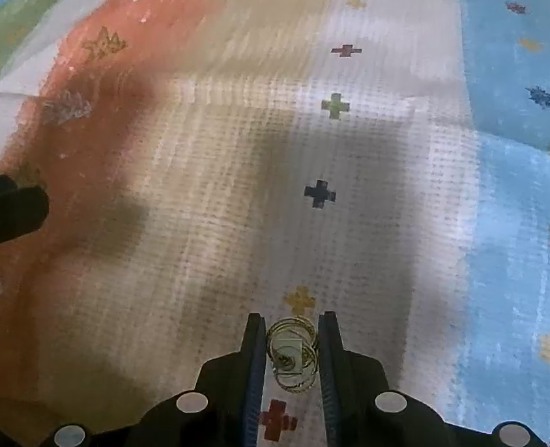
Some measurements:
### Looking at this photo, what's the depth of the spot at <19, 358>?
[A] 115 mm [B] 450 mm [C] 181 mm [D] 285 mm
[C] 181 mm

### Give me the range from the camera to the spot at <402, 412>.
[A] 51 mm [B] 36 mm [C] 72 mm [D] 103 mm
[C] 72 mm

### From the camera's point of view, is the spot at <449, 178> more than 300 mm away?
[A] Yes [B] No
[B] No

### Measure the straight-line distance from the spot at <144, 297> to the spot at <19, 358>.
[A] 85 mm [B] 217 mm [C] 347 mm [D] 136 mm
[A] 85 mm

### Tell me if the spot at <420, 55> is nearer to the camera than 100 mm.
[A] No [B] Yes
[A] No

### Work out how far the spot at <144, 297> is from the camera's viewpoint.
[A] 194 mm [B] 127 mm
[A] 194 mm

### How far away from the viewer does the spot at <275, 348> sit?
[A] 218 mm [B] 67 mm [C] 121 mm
[C] 121 mm

